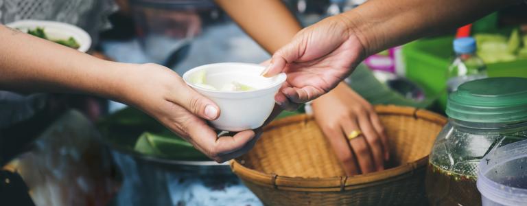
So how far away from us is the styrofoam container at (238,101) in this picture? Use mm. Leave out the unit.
878
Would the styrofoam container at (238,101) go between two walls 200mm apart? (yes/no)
yes
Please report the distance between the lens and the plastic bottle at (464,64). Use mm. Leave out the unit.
1342
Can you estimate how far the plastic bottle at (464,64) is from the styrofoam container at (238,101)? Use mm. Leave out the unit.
606
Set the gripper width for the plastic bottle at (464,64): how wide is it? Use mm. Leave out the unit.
60
